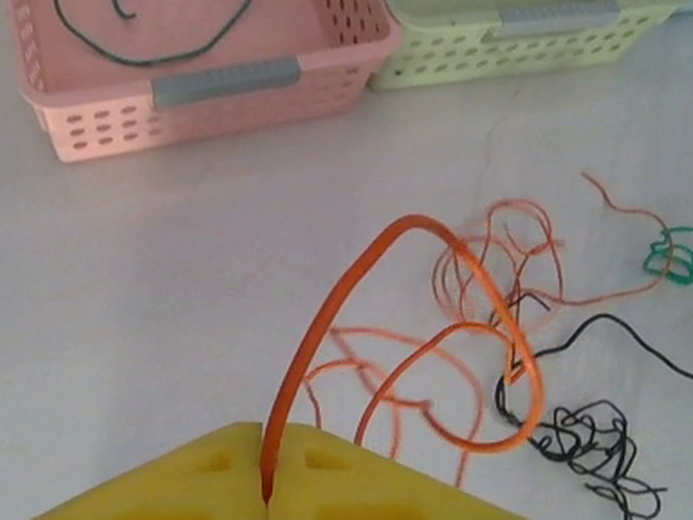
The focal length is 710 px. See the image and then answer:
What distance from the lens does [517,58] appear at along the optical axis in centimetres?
47.7

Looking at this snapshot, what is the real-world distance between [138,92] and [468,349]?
23.4cm

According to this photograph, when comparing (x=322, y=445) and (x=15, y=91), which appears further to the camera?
(x=15, y=91)

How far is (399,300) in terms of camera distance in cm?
42.6

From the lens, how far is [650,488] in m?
0.418

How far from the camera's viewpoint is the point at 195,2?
46.8 centimetres

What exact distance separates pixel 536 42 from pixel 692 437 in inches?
9.85

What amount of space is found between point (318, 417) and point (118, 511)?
32.8 cm

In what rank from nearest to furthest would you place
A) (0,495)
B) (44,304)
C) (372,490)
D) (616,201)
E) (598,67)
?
(372,490), (0,495), (44,304), (616,201), (598,67)

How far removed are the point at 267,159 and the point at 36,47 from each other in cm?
16.5

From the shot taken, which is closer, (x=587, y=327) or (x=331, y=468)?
(x=331, y=468)

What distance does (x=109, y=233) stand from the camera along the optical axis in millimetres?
401

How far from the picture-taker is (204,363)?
38.8cm

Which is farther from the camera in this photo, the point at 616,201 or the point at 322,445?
the point at 616,201

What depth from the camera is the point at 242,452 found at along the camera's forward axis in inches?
3.30

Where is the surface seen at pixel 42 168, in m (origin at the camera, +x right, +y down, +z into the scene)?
(-0.183, -0.054, 0.406)

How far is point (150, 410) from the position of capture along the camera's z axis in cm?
37.3

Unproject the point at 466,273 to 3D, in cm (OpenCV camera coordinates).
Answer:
(7.1, 0.7, 44.1)

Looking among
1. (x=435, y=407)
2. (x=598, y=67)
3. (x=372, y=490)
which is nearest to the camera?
(x=372, y=490)

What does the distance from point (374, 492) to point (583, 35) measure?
1.481 ft

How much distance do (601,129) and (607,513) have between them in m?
0.247

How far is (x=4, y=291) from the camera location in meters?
0.376

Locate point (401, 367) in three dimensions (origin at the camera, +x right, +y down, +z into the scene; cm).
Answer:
(2.9, 5.9, 40.9)
